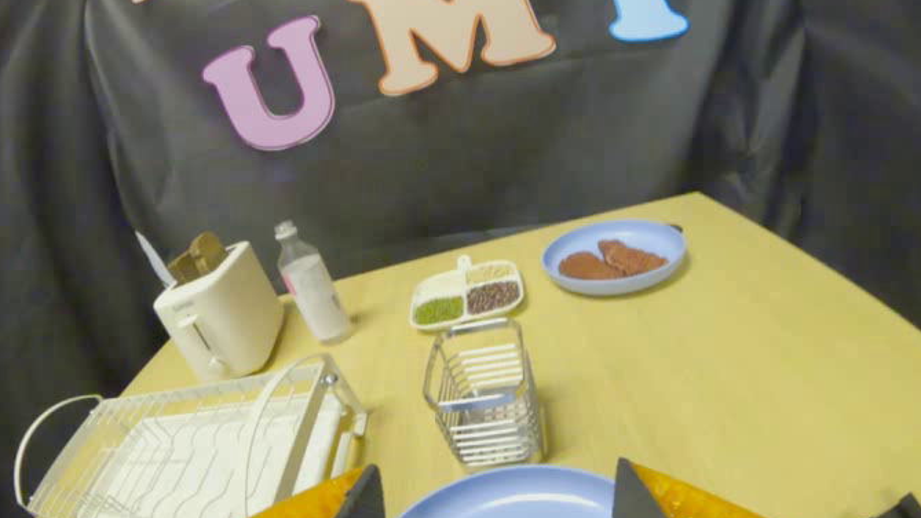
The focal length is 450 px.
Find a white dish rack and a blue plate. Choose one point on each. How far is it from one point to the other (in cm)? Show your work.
White dish rack: pixel (179, 458), depth ≈ 42.8 cm
Blue plate: pixel (643, 234), depth ≈ 64.5 cm
Difference across the image ≈ 70.6 cm
Depth difference = 64.5 - 42.8 = 21.7 cm
Straight-line distance = sqrt(difference across the image^2 + depth difference^2) = sqrt(70.6^2 + 21.7^2) = 73.9 cm
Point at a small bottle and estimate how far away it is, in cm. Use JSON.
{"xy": [307, 278], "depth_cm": 58.0}
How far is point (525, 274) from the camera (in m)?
0.664
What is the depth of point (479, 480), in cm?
31.7
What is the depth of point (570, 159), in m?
0.860
